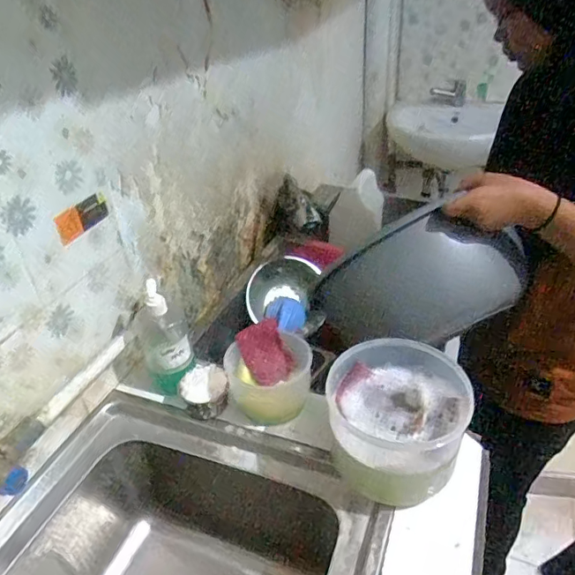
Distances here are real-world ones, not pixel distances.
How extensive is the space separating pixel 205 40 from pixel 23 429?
76.8cm

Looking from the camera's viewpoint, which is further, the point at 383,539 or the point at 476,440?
the point at 476,440

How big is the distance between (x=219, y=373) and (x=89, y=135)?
375 millimetres

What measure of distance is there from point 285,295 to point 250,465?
0.651 meters

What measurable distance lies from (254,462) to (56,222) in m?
0.409

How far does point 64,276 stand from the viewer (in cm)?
65.3

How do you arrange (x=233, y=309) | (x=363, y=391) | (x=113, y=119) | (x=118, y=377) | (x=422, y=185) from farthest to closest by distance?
(x=422, y=185) → (x=233, y=309) → (x=118, y=377) → (x=113, y=119) → (x=363, y=391)

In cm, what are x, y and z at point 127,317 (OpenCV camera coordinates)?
(-25.7, 4.7, 79.1)

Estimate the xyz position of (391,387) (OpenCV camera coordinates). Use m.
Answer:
(0.136, 0.131, 0.647)

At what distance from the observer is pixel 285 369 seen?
2.438 ft

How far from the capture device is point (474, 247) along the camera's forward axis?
2.325 ft

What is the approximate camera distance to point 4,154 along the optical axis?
54.0cm

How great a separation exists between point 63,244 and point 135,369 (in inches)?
10.48

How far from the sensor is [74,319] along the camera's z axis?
686mm

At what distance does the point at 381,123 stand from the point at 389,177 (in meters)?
0.302

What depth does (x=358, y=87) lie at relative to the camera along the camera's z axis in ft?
7.035

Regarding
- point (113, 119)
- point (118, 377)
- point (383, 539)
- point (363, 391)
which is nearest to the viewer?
point (383, 539)

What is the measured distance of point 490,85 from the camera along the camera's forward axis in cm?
215.7

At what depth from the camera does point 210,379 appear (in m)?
0.722

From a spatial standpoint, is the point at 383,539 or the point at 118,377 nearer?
the point at 383,539

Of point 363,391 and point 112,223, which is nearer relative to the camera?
point 363,391

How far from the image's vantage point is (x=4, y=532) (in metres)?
0.617

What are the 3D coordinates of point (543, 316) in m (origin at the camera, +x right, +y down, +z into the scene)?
(0.411, 0.046, 0.787)
